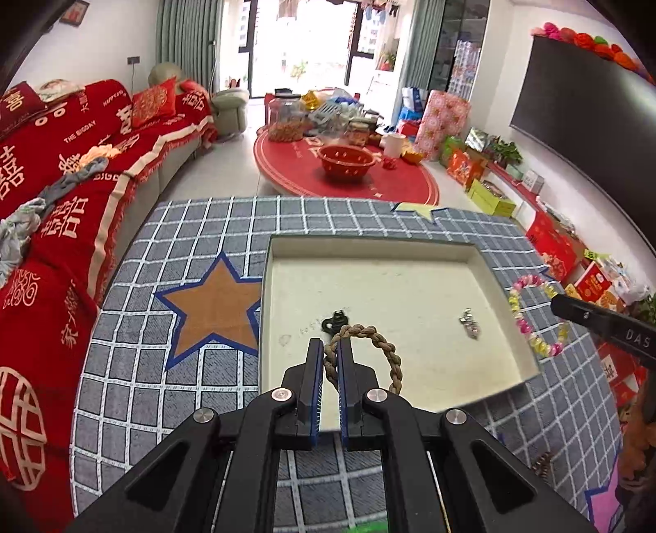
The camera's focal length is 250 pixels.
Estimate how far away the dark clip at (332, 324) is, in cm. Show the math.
True span ≈ 2.7 cm
Edge pixels: (323, 331), (346, 315)
Span in the image = √((346 − 323)² + (331 − 315)²) = 28 px
Distance = focal length × true span ÷ span in the image = 250 × 2.7 ÷ 28 = 24.1 cm
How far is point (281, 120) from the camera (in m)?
0.995
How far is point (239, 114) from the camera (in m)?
1.845
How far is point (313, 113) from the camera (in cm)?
104.3
